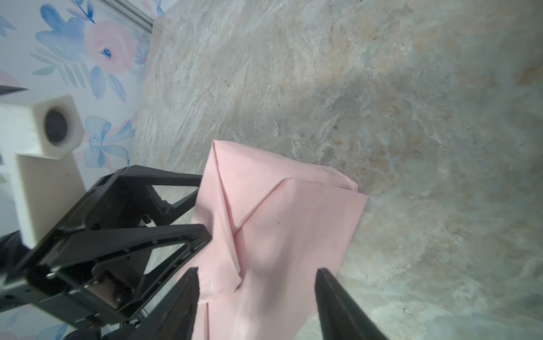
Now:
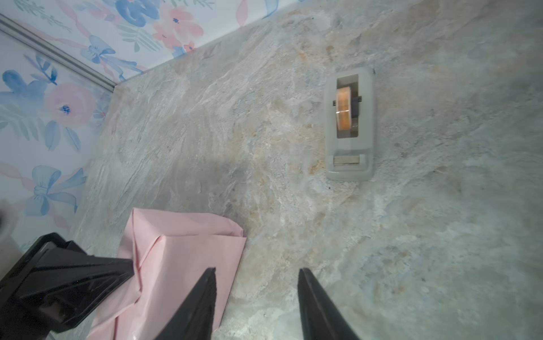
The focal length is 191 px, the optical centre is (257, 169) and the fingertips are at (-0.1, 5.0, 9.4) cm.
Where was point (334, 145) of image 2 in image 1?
out of view
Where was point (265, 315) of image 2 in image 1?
[406, 311]
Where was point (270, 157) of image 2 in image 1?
[411, 68]
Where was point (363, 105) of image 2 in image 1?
out of view
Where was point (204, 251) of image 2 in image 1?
[328, 210]
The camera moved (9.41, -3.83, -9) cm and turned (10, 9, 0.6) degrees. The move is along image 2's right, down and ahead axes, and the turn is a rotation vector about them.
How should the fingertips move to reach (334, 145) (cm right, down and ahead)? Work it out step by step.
Same point in image 1: out of view, so can't triangulate
Estimated depth: about 22.8 cm
Right of the camera = (x - centre x) * depth / focal length = (334 - 257) * 22.8 / 191 = 9.2 cm
Down from the camera = (y - centre y) * depth / focal length = (145 - 169) * 22.8 / 191 = -2.9 cm
Offset = (right, down, depth) - fingertips = (9.2, -2.9, 22.8) - (-0.1, 5.0, 9.4) = (9.3, -7.9, 13.4) cm
Between the fingers? no
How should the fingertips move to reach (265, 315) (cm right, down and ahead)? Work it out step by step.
Same point in image 1: (406, 311)
Lens distortion: small
Without the rotation = (406, 311) rotated by (-10, -9, -0.6) degrees = (382, 348)
Disparity in x = 382 - 265 = 117 px
Pixels from centre = 382 - 257 = 125 px
Depth = (focal length * move right - pixels from centre * move ahead) / disparity = (191 * 9.41 - 125 * (-9)) / 117 = (1797.31 - (-1125)) / 117 = 2922.31 / 117 = 25.0 cm
Right of the camera: about 1.1 cm
Down from the camera: about 17.9 cm
Offset = (right, down, depth) - fingertips = (1.1, 17.9, 25.0) - (-0.1, 5.0, 9.4) = (1.2, 12.9, 15.6) cm
Between the fingers? no
